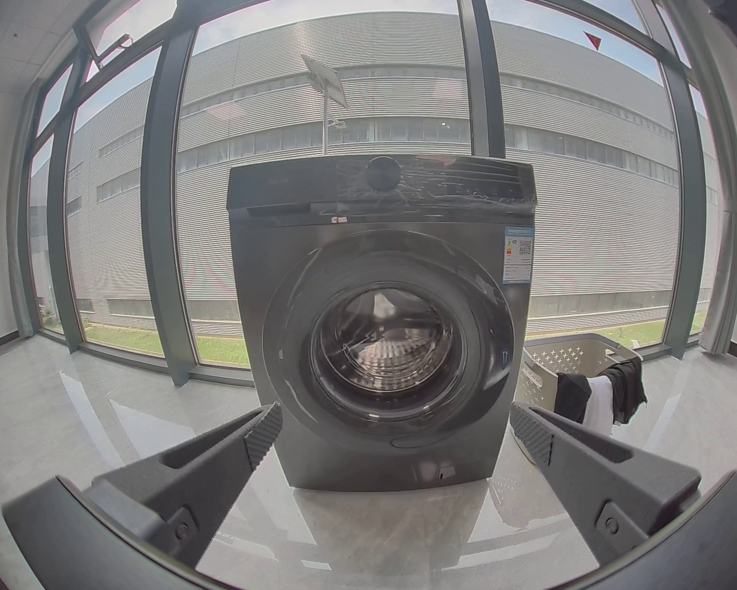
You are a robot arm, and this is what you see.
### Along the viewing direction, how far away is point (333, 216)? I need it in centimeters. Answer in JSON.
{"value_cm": 40.9}

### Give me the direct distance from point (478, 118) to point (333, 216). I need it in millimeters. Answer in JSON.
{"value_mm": 787}

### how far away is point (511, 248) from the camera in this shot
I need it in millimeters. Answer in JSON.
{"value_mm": 411}

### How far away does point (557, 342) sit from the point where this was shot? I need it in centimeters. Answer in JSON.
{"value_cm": 70.6}

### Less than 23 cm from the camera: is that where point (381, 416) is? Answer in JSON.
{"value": false}

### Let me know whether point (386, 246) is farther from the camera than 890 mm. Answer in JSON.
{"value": false}

